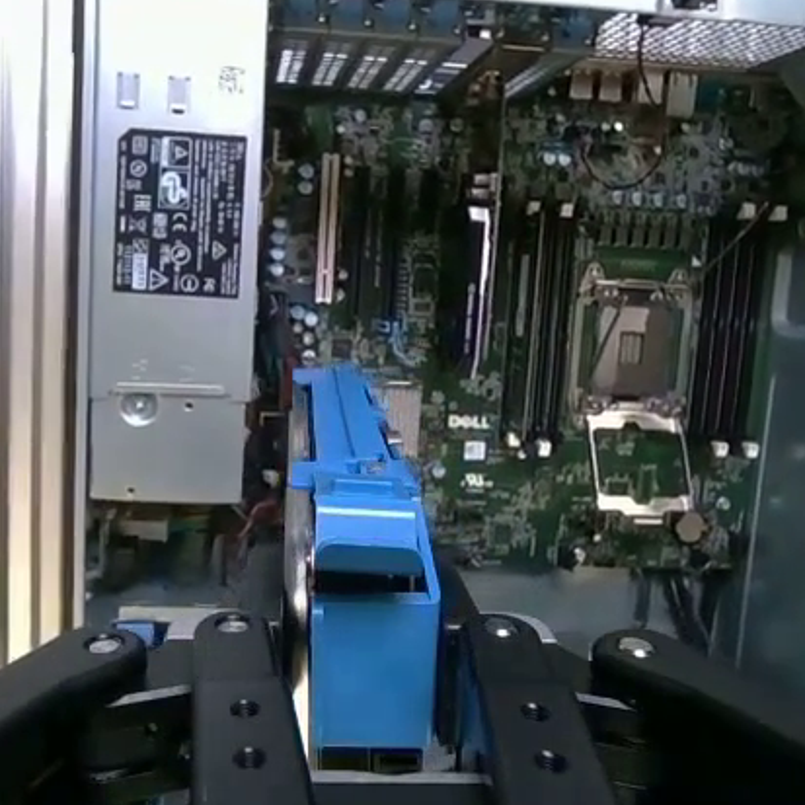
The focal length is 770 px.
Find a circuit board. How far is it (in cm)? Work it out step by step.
Pixel: (529, 262)
Edge pixels: (274, 310), (763, 328)
Size in the image = sqrt((763 - 274)**2 + (328 - 310)**2) = 489 px
Actual size ~ 30.9 cm
Depth = focal length * actual size / size in the image = 770 * 30.9 / 489 = 48.7 cm
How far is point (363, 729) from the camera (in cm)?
12.8
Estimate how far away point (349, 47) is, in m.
0.360
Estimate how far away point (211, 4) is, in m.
0.298
